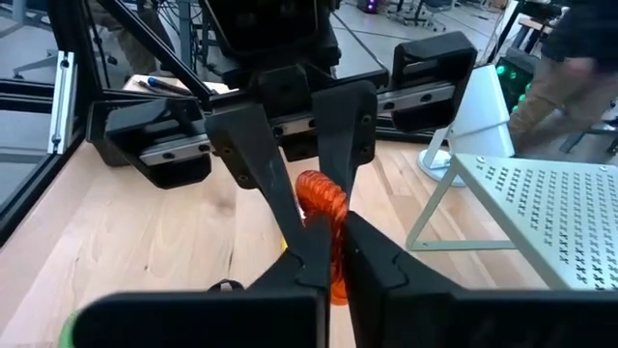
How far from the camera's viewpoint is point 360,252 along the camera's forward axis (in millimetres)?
76

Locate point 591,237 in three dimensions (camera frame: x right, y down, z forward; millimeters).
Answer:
(240, 55, 264)

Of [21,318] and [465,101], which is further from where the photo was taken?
[465,101]

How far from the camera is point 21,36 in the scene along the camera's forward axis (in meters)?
2.40

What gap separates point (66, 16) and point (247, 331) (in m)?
0.57

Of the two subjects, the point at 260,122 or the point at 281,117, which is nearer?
the point at 260,122

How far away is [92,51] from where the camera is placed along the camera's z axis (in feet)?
1.57

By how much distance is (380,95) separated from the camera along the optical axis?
16.5cm

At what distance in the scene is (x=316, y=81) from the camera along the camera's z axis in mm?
159

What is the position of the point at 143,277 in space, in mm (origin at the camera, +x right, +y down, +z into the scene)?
(-171, 109, 324)

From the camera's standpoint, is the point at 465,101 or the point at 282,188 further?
the point at 465,101

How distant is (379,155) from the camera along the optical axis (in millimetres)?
594

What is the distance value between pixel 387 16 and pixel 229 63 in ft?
18.61

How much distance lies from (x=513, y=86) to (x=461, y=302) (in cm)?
374.2

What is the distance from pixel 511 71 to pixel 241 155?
3.74 m

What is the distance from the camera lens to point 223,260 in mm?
357

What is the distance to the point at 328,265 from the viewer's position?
0.07 meters

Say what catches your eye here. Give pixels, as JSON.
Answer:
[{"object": "band", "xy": [327, 222]}]
